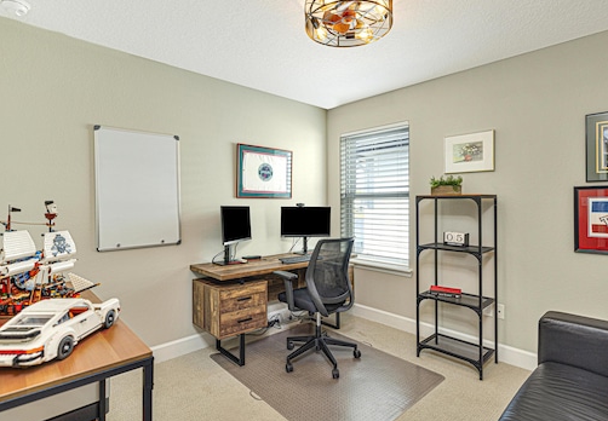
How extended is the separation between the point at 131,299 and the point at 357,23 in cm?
252

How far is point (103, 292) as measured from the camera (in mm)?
2599

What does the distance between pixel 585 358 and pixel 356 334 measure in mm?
1947

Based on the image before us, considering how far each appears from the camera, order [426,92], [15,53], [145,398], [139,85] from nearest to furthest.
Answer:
1. [145,398]
2. [15,53]
3. [139,85]
4. [426,92]

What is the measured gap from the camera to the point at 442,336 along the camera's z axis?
3190 millimetres

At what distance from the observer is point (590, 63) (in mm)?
2402

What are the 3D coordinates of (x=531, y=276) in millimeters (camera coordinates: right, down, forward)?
(1763, 511, 2692)

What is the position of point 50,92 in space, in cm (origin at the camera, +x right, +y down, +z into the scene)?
(-173, -80, 240)

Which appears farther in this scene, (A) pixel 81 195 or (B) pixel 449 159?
(B) pixel 449 159

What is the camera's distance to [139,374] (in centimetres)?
265

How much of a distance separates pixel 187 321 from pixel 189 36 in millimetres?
2267

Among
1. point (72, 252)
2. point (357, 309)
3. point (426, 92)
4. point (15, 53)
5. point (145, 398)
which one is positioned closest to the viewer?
point (145, 398)

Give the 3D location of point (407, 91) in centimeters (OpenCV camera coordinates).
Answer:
(103, -119, 347)

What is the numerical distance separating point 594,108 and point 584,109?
54 millimetres

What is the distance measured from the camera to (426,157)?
131 inches

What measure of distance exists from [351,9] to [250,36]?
0.86 meters

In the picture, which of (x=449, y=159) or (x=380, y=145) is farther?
(x=380, y=145)

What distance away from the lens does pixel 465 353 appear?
290 centimetres

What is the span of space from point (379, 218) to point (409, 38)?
191 centimetres

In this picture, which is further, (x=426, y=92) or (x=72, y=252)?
(x=426, y=92)

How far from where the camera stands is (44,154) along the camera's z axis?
7.78 ft

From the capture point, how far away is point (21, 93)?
2.29 metres

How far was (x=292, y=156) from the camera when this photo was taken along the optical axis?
3.89 meters
